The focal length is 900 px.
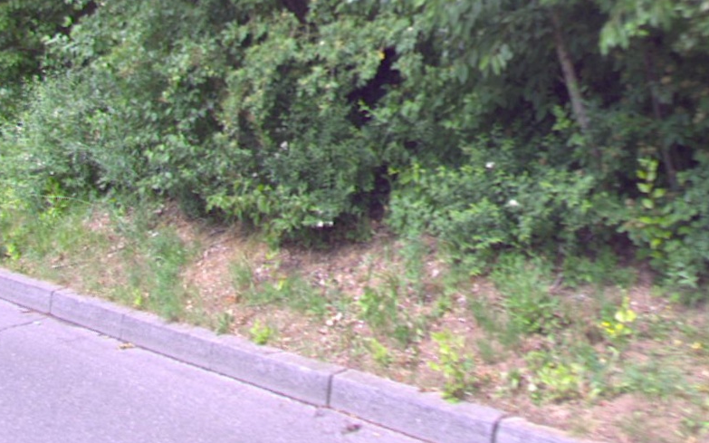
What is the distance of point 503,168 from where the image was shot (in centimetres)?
484

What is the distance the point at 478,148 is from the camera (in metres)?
5.47

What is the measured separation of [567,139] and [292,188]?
1.92 metres

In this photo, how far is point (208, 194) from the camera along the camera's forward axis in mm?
6232

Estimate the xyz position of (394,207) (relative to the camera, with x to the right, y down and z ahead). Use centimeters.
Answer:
(27, -10, 591)

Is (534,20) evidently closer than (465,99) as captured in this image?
Yes

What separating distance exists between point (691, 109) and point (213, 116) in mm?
3533

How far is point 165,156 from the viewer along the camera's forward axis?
22.7 ft

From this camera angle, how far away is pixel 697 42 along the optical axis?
398 cm

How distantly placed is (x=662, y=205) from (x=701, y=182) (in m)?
0.23

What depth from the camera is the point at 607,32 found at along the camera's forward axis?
14.0 ft

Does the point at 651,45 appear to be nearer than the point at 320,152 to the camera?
Yes

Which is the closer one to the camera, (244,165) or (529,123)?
(529,123)

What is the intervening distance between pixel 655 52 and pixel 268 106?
2620 mm

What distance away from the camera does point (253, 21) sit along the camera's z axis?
20.5ft

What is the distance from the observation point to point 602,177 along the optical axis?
455 centimetres

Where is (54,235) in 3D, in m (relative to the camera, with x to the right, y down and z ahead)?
(-2.54, 0.09, 8.02)

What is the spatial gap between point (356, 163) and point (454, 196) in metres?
0.82

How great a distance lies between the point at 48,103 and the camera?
27.3 feet

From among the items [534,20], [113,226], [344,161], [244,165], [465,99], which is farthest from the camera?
[113,226]

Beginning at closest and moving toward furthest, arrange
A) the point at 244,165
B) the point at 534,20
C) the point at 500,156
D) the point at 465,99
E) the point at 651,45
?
1. the point at 651,45
2. the point at 534,20
3. the point at 500,156
4. the point at 465,99
5. the point at 244,165

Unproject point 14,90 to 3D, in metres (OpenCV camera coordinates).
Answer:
(-3.55, -1.35, 9.69)

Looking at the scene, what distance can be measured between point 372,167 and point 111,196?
3427 millimetres
